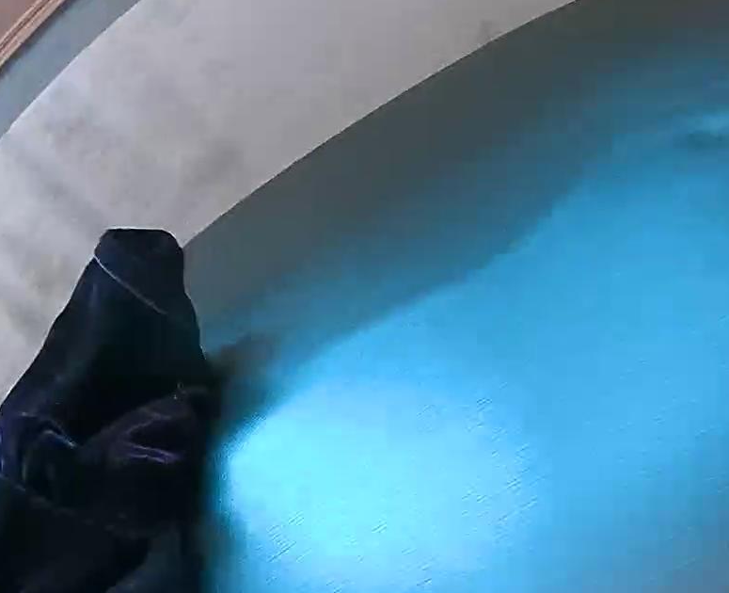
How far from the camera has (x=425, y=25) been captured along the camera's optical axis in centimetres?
55.8

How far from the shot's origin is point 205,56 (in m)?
0.556

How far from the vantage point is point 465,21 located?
1.822 feet

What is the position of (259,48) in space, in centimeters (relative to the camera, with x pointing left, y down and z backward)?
(10.5, -26.7, -55.7)

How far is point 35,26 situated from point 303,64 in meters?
0.298

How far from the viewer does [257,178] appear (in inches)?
25.01

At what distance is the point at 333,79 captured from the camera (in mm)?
584

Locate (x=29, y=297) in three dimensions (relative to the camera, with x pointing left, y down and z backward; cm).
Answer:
(43.6, -2.1, -66.5)

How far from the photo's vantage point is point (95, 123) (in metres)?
0.574

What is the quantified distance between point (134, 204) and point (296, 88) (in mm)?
227

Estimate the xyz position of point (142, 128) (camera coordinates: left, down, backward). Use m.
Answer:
(0.239, -0.198, -0.587)

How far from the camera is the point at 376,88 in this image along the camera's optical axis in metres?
0.593

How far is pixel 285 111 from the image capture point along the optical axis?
597 mm

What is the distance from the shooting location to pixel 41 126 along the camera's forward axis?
1.847 ft

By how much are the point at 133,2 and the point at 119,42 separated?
48 mm

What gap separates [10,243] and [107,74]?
248mm

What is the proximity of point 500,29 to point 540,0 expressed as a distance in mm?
58
